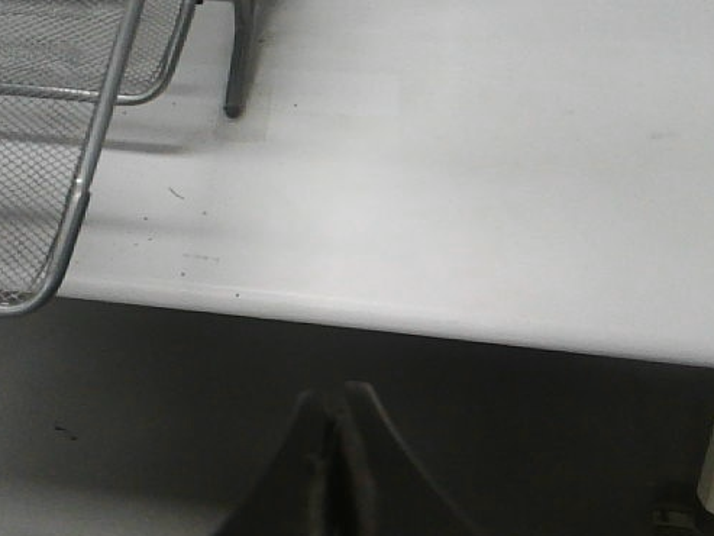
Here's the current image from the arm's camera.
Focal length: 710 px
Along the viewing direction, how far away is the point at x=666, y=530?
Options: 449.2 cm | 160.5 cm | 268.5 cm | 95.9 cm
95.9 cm

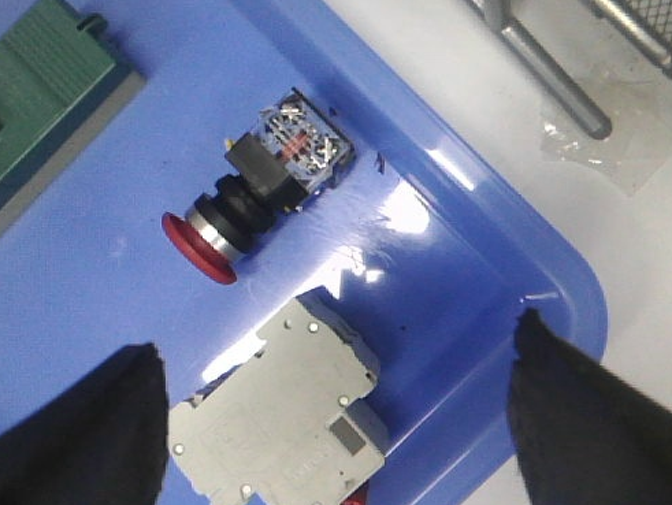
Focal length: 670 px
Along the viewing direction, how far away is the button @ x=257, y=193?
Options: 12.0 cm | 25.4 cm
25.4 cm

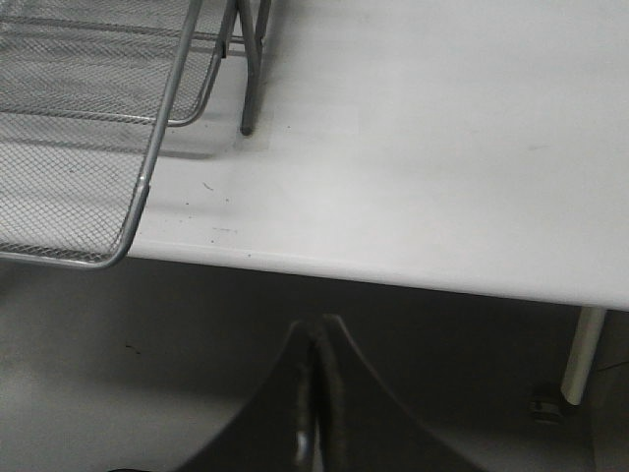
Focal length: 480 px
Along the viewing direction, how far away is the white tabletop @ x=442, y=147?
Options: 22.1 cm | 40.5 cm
40.5 cm

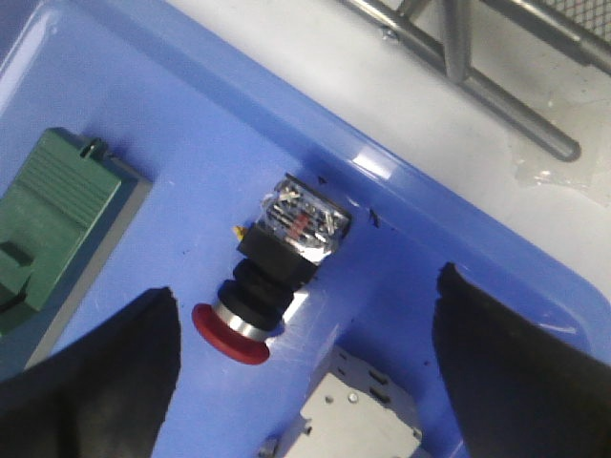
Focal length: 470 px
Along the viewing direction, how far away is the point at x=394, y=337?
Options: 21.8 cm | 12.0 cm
21.8 cm

